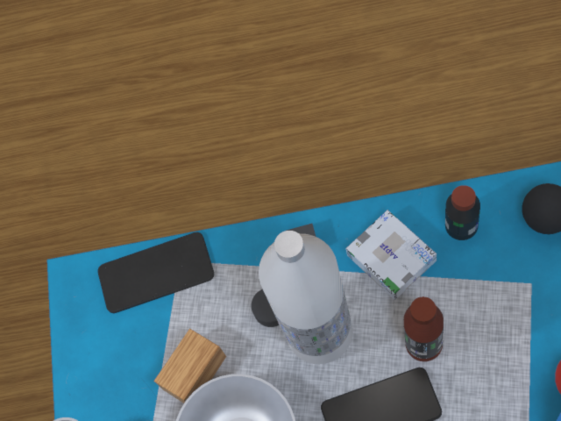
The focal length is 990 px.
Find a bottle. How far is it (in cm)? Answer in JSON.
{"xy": [307, 296], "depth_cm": 106.0}
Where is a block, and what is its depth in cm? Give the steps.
Location: (190, 366)
Edges: (172, 395), (209, 340)
Span in the image = √((209 − 172)² + (395 − 340)²) = 66 px
Real span ≈ 8.2 cm
Depth = focal length × real span ÷ span in the image = 990 × 8.2 ÷ 66 = 123.0 cm
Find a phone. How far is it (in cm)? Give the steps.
Location: (155, 272)
Edges: (102, 290), (207, 254)
Span in the image = √((207 − 102)² + (290 − 254)²) = 111 px
Real span ≈ 15.3 cm
Depth = focal length × real span ÷ span in the image = 990 × 15.3 ÷ 111 = 136.5 cm
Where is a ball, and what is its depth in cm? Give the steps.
Location: (543, 209)
Edges: (541, 184), (541, 232)
Span in the image = 232 − 184 = 48 px
Real span ≈ 6.2 cm
Depth = focal length × real span ÷ span in the image = 990 × 6.2 ÷ 48 = 127.9 cm
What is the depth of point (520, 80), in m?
2.296
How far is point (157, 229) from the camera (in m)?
2.271
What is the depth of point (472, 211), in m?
1.256
